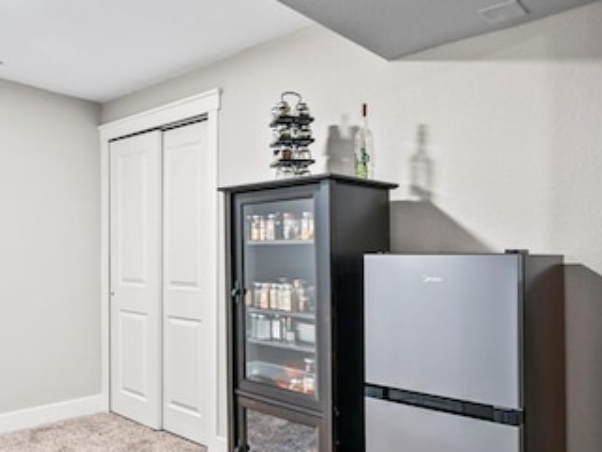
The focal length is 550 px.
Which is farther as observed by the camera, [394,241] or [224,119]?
[224,119]

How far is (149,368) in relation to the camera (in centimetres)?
395

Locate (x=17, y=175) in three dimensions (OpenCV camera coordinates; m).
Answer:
(-2.10, -0.37, 3.93)

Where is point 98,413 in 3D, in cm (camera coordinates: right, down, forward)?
(-165, 153, 423)

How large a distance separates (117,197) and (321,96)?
211 centimetres

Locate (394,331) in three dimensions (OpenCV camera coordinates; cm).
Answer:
(33, 38, 197)

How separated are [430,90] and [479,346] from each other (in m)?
1.27

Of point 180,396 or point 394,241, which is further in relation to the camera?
point 180,396

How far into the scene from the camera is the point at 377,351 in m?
2.01

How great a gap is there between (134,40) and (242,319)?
5.77ft

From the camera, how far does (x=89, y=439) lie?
3.60 metres

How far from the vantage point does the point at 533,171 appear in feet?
7.50

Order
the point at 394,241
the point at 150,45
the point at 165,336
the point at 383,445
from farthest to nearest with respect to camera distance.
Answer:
the point at 165,336 → the point at 150,45 → the point at 394,241 → the point at 383,445

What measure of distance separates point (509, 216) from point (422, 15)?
871mm

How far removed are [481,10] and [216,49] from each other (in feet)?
5.53

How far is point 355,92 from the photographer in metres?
2.87

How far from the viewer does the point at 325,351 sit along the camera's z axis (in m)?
2.23

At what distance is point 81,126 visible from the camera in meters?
4.35

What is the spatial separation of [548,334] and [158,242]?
9.08ft

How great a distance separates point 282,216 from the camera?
8.45 ft

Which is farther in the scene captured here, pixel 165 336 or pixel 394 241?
pixel 165 336

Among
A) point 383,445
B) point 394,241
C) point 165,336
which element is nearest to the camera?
point 383,445

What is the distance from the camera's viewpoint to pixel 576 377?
6.97ft
